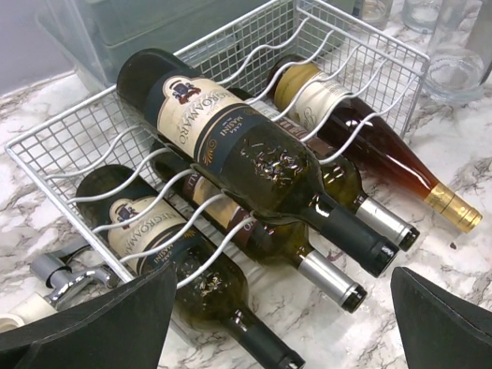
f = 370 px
**If the two were slid sideways, each keeping its distance from the camera, until they overlapped in the picture, which of the gold cap near column 444, row 201 or the green wine bottle near column 270, row 173 would be partly hidden?**
the gold cap

**With view-space z negative in front of the camera, would the green wine bottle near column 270, row 173 or the gold cap near column 444, row 201 have a z of smaller magnitude? Answer the green wine bottle near column 270, row 173 or the gold cap near column 444, row 201.**
the green wine bottle

**If a vertical line swept across the image from left to right, which would it hit last: the gold cap near column 444, row 201 or the green wine bottle near column 270, row 173?**
the gold cap

**Suppose someone pokes the gold cap near column 444, row 201 so it slides left in the picture; does it go away from the centre or toward the centre of the frame?**
toward the centre

